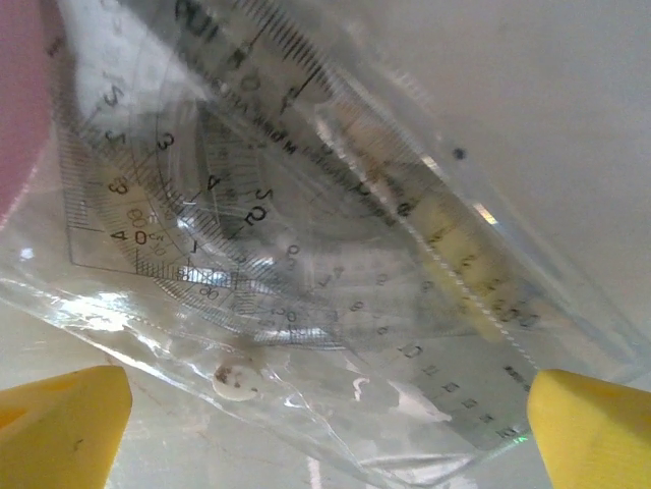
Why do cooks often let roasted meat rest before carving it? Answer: Resting helps the meat hold on to its juices when it is cut.
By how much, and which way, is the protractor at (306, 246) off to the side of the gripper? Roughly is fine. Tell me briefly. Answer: Approximately 5 millimeters left.
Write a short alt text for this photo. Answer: Two yellow gripper fingers in front of a clear plastic pouch of transparent measuring tools on a pale surface.
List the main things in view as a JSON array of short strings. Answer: ["clear plastic pouch", "transparent measuring tools with numbers", "yellow gripper fingers", "pink object at the edge", "pale surface"]
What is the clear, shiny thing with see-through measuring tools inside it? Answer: It is a clear plastic bag or pouch.
